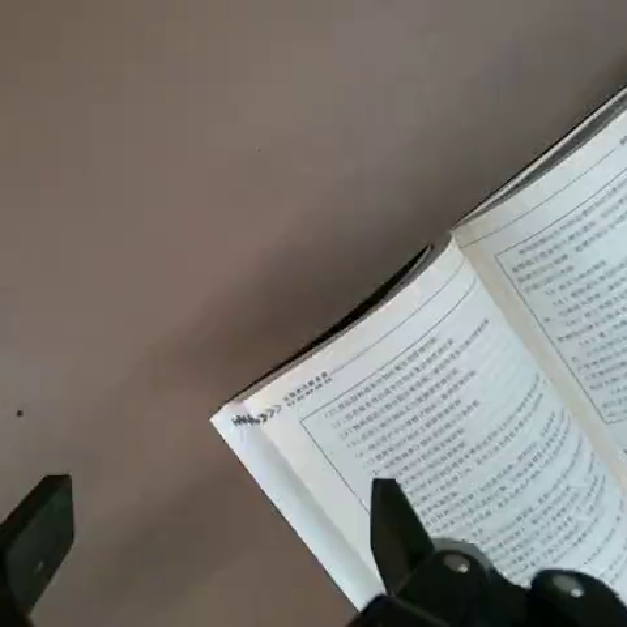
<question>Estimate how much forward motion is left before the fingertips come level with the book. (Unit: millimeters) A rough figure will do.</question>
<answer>101 mm</answer>
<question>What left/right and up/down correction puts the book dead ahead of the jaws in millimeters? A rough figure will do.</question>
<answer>right 130 mm; up 9 mm</answer>
